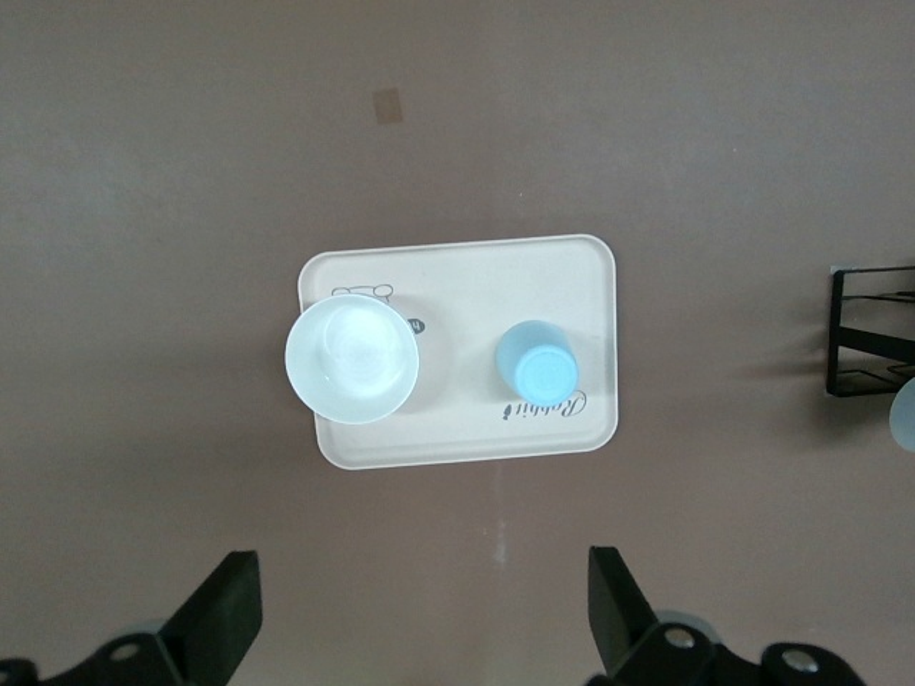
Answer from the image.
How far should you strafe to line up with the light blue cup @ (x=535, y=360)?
Right by 2.8 in.
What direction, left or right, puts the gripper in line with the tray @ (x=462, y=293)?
Right.
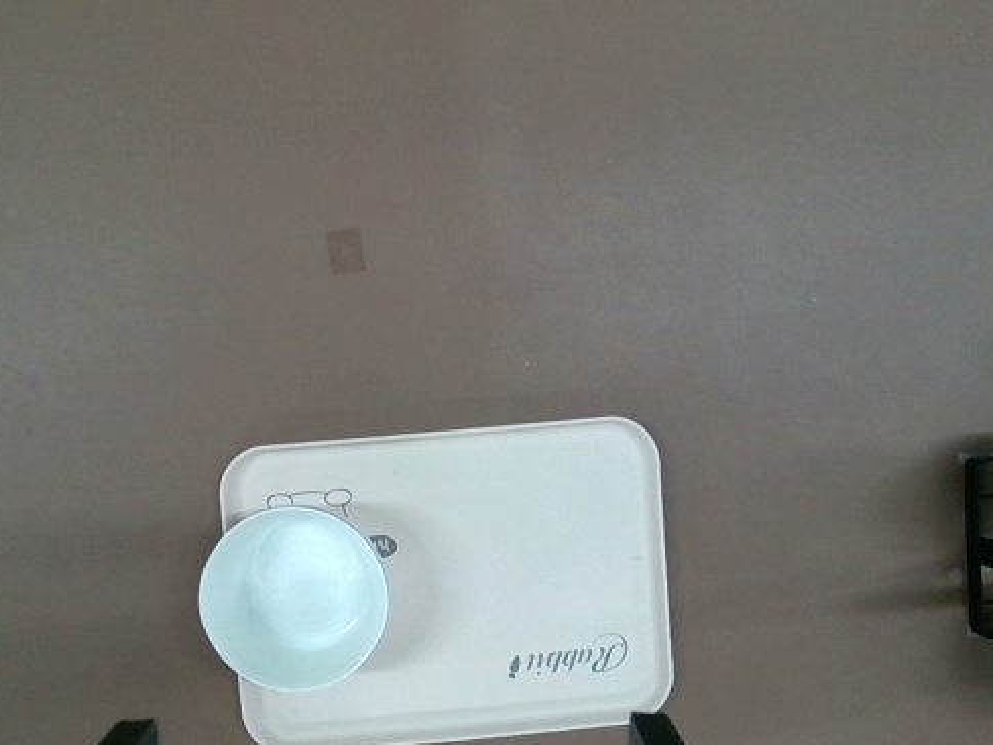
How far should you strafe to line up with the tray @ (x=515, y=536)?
Right by 2.3 in.
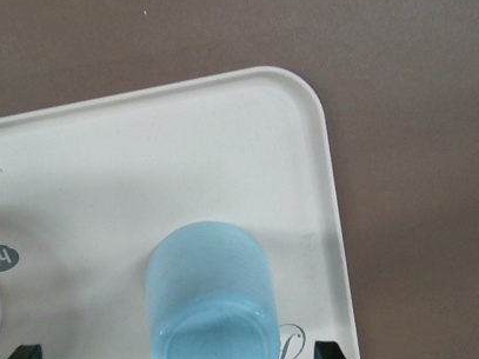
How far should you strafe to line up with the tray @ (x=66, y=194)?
Left by 2.8 in.
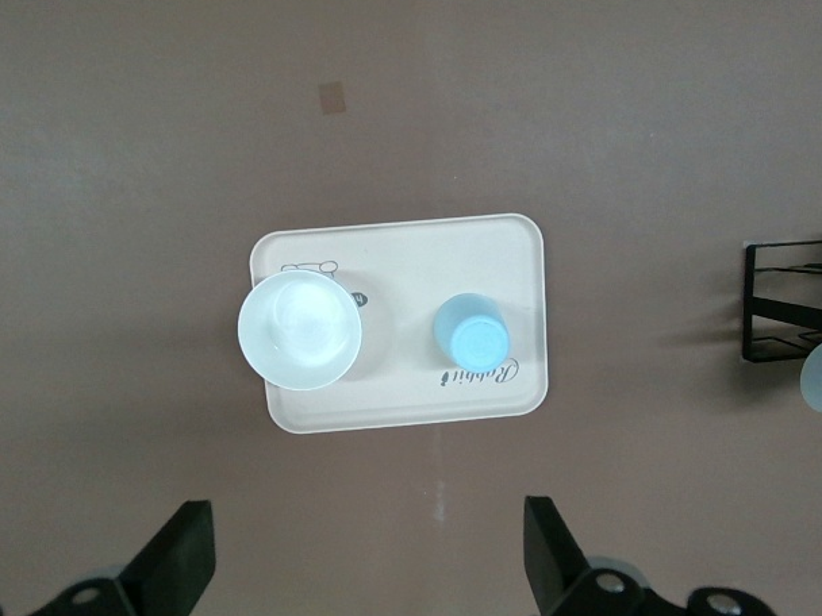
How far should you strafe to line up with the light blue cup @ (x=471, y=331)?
Right by 2.8 in.
